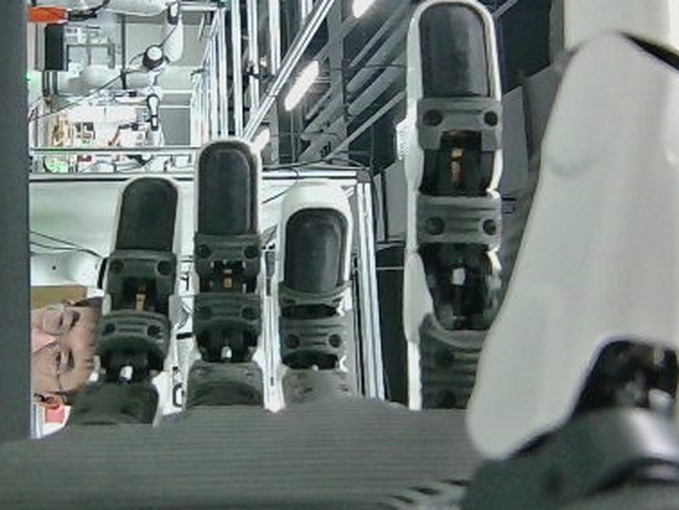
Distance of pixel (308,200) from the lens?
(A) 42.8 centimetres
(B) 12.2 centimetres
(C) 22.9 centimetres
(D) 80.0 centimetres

(C)

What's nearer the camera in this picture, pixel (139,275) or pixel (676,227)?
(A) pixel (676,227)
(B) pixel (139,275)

(A)

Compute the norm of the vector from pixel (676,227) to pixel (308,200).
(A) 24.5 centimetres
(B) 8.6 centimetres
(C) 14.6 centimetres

(C)

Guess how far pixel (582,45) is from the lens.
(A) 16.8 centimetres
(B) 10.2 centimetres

(B)

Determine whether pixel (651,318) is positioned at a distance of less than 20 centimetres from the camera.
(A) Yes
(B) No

(A)

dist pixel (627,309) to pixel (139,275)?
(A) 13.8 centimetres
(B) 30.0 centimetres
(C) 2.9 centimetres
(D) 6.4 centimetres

(A)

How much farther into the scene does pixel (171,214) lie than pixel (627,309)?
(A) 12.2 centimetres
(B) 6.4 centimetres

(A)

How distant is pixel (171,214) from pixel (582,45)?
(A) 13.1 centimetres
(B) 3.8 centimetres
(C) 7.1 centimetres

(A)

